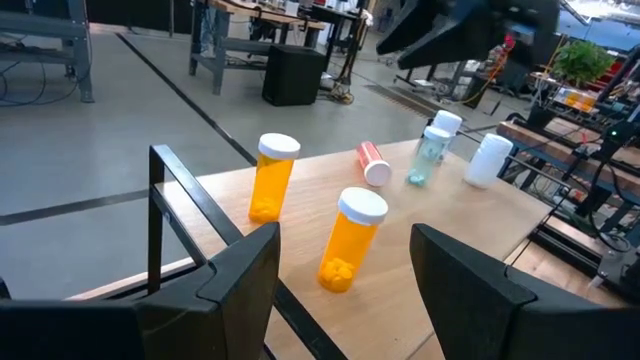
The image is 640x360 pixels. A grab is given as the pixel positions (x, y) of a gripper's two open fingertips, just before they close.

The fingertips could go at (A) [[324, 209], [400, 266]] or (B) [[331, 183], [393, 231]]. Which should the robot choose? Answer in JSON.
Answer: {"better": "A", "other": "misses"}

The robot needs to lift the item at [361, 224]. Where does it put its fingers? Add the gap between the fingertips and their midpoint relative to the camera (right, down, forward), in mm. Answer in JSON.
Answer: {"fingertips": [[310, 226], [387, 258]], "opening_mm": 48, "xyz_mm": [15, 35, 190]}

